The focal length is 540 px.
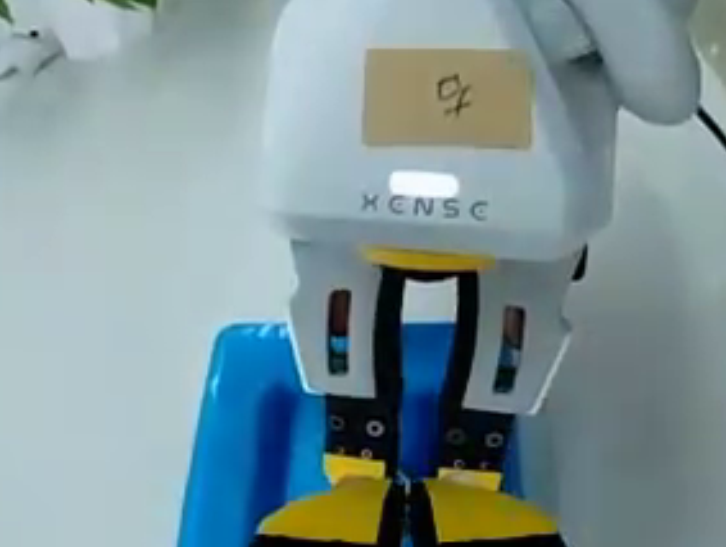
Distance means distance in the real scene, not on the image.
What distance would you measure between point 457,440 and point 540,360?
0.118ft

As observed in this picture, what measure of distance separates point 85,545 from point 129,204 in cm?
23.4

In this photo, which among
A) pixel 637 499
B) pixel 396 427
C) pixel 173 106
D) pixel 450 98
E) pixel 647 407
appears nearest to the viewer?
pixel 450 98

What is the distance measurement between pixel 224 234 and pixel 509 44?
27.9 centimetres

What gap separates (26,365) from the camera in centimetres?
28.5

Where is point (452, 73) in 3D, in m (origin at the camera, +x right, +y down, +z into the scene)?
(0.013, -0.030, 0.077)

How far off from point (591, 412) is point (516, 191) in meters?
0.194

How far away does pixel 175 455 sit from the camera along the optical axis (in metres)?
0.246

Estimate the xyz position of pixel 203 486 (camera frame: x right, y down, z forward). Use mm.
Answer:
(-61, 80, 188)

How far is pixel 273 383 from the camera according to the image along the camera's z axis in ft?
0.824

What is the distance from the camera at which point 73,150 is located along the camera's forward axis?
415 mm

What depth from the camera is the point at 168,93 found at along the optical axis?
1.472 ft

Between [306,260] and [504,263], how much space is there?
57 mm

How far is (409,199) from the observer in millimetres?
80

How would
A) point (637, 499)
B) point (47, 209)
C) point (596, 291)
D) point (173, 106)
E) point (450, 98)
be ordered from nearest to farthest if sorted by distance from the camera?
point (450, 98), point (637, 499), point (596, 291), point (47, 209), point (173, 106)

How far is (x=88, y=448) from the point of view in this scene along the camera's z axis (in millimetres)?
250

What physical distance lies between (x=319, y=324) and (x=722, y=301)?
0.234 m

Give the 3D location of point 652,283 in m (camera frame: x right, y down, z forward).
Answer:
(0.161, 0.008, 0.273)

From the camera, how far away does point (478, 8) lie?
77mm

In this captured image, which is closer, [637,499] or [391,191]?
[391,191]

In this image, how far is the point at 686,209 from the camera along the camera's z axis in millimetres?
302

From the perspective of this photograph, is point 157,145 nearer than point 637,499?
No

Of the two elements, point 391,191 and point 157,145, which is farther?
point 157,145
